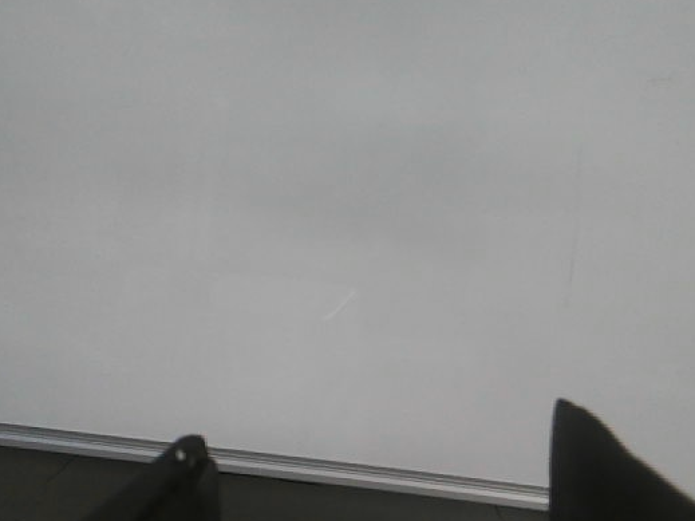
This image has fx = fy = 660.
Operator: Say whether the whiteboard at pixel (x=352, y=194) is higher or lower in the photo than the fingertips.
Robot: Higher.
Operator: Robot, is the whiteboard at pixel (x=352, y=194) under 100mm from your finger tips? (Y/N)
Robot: N.
